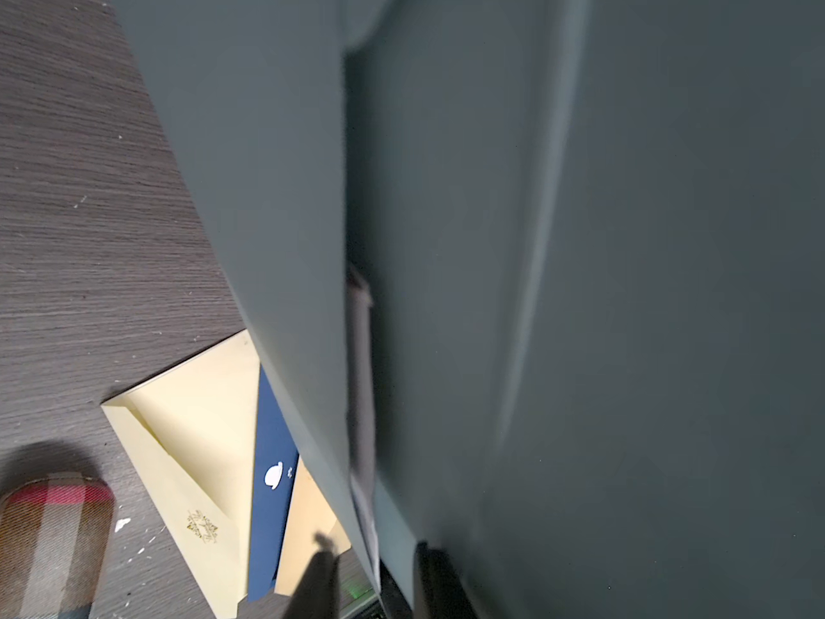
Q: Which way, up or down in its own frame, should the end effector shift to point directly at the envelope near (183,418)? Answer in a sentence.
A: For pointing at the envelope near (183,418), the required vertical shift in the gripper frame is down.
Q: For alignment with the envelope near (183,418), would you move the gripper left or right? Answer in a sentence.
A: In this image, the envelope near (183,418) sits on the gripper's left.
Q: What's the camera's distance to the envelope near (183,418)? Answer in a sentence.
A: The depth of the envelope near (183,418) is 30.8 centimetres.
